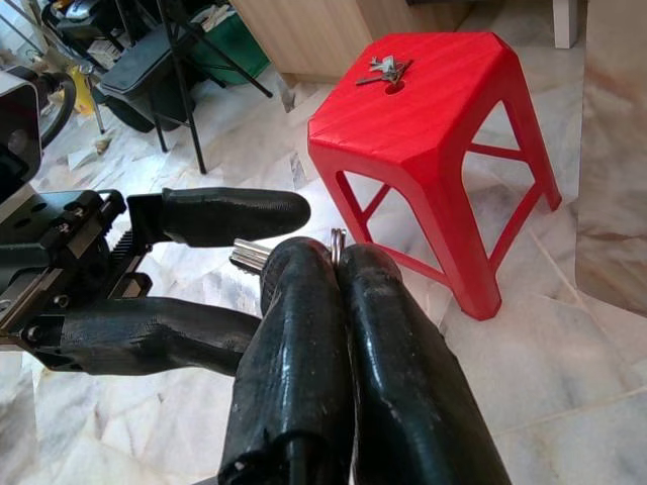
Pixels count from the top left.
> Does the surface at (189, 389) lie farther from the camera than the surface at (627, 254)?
yes
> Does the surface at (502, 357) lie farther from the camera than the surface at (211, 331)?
yes
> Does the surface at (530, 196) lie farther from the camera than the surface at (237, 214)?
yes
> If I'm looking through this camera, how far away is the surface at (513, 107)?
0.642 m
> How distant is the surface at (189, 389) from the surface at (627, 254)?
1.007 m
